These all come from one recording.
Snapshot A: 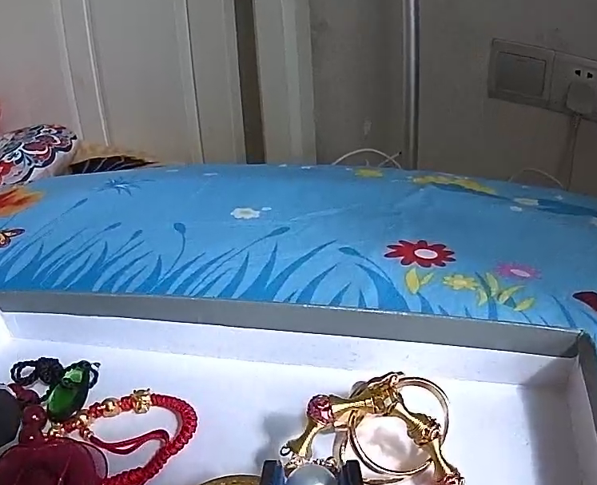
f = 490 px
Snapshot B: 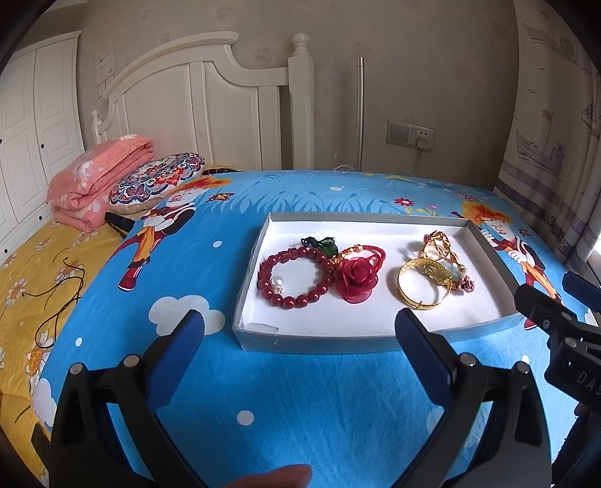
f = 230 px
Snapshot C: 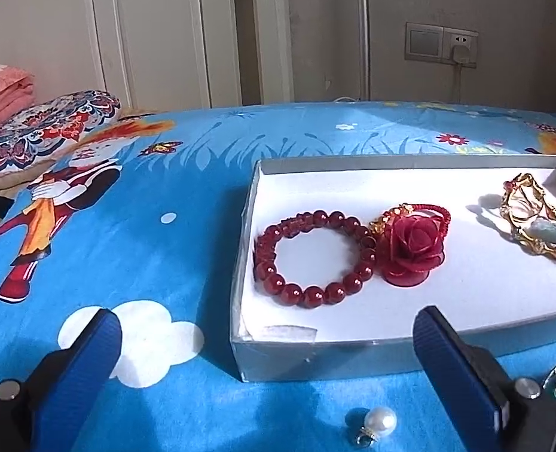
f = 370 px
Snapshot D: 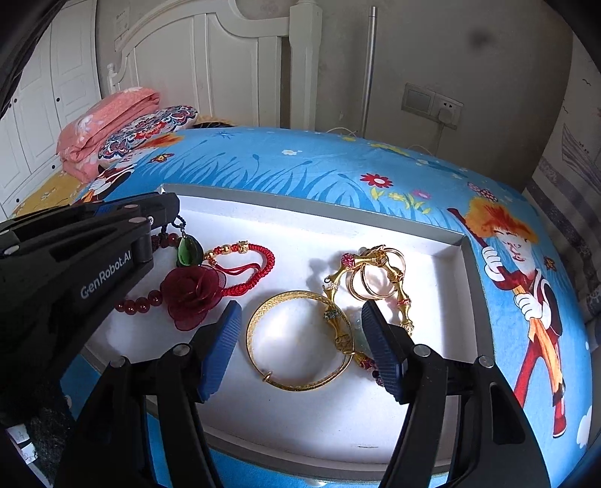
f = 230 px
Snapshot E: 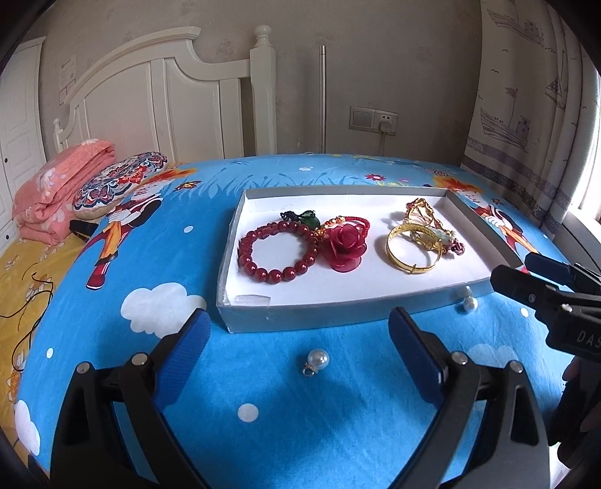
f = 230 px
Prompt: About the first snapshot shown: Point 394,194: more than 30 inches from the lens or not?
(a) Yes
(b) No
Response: (b)

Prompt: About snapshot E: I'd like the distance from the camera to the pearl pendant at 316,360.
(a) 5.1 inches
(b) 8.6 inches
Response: (a)

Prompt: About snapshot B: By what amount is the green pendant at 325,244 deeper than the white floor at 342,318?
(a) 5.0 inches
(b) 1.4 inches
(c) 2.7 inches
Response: (c)

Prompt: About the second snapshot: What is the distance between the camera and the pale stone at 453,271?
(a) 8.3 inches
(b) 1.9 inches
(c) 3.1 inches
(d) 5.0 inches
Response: (a)

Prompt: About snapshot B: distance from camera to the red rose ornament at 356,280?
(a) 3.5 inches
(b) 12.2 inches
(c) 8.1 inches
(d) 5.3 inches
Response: (c)

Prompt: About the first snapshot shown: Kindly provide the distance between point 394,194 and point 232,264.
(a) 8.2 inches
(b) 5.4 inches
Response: (b)

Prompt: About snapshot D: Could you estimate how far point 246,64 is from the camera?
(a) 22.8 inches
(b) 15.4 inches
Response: (a)

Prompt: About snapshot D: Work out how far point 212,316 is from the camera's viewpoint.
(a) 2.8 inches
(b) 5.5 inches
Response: (b)

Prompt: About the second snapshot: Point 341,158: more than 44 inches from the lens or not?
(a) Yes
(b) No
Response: (b)

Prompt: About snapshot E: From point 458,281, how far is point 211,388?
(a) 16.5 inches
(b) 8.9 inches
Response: (b)

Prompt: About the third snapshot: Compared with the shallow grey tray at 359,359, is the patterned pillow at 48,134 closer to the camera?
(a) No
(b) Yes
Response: (a)

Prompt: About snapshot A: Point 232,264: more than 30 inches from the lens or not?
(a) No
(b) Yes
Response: (a)

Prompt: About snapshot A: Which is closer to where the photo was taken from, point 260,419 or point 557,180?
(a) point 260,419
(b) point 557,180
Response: (a)

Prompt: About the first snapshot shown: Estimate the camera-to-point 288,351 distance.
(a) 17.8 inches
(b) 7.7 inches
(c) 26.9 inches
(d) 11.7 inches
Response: (b)

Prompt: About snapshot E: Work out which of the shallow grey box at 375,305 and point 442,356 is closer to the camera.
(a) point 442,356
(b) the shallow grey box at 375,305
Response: (a)

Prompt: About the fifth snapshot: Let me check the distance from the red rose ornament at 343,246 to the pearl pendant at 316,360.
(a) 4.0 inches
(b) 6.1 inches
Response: (a)

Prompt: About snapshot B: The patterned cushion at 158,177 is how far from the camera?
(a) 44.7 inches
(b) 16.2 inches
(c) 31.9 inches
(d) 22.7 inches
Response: (d)

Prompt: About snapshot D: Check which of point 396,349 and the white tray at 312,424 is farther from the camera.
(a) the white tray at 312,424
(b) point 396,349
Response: (a)

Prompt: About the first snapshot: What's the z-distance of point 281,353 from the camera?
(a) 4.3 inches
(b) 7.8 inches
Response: (b)

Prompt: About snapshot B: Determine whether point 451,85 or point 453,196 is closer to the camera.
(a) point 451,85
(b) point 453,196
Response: (b)

